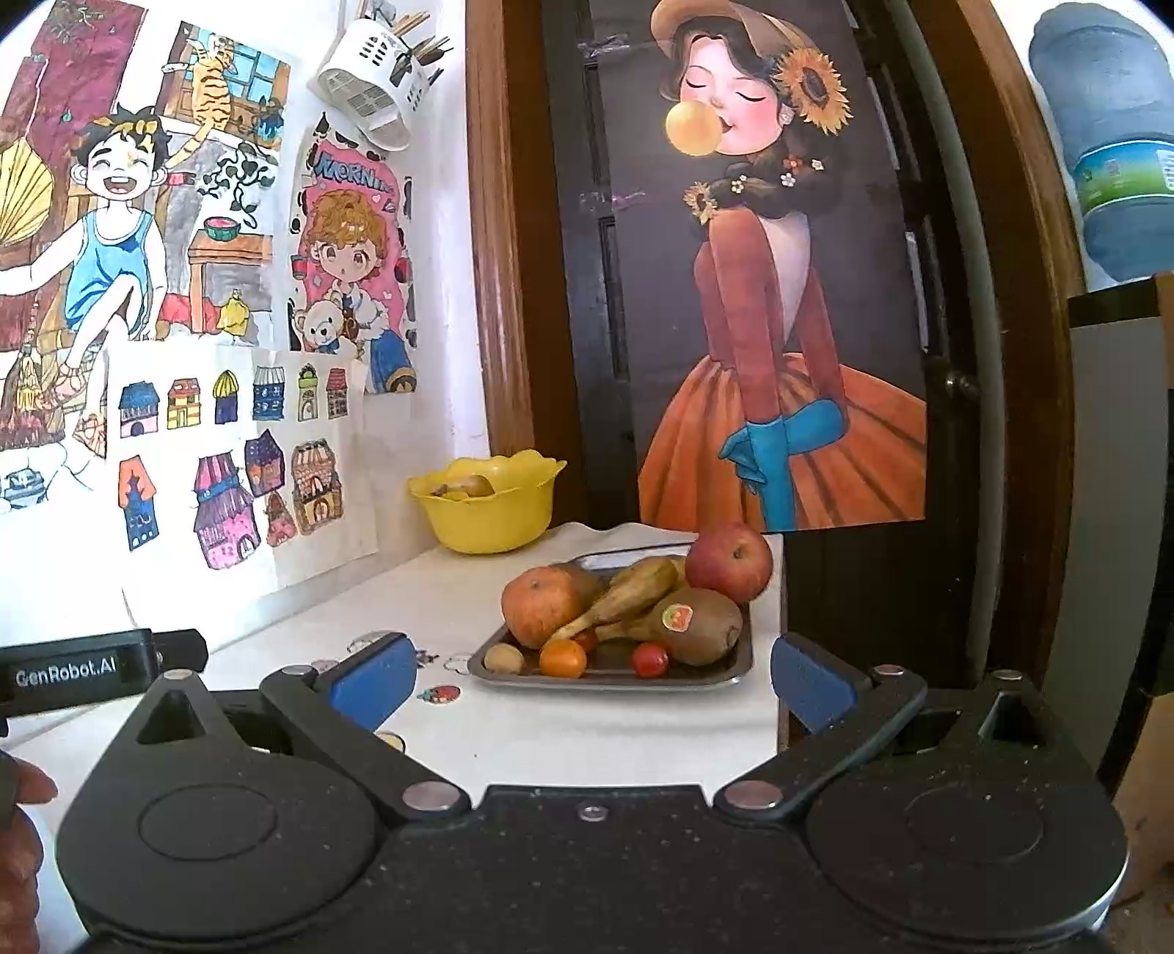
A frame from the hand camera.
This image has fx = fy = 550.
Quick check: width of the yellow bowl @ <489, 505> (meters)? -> about 0.177 meters
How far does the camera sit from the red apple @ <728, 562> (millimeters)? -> about 411 millimeters
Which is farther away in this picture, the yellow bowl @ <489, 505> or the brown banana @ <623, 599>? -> the yellow bowl
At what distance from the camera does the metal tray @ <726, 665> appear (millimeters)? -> about 370 millimeters
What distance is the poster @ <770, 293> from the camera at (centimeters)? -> about 97.0 centimeters
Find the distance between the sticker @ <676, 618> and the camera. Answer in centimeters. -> about 37.5 centimeters
